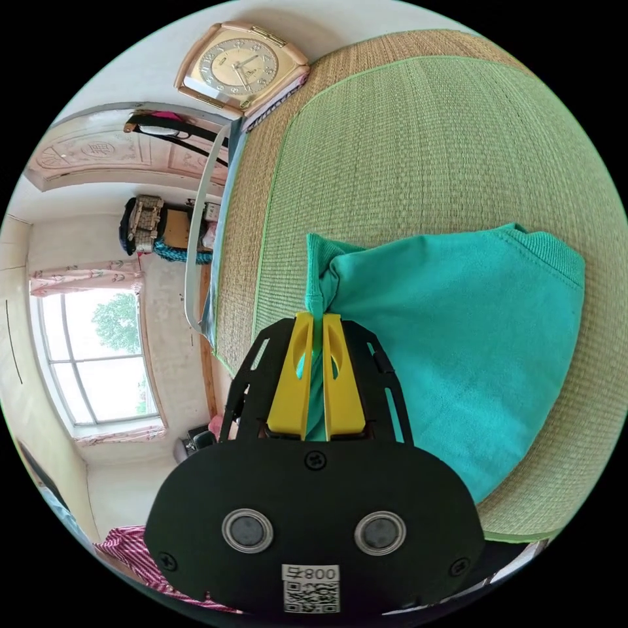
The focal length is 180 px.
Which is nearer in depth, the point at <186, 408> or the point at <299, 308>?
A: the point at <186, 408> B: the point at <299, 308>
B
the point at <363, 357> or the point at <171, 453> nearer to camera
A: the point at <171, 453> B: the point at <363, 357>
B
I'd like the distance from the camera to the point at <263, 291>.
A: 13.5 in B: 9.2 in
A
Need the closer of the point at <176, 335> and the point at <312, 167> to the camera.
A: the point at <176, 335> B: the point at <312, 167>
B
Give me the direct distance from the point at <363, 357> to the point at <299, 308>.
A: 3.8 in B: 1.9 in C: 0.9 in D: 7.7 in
D
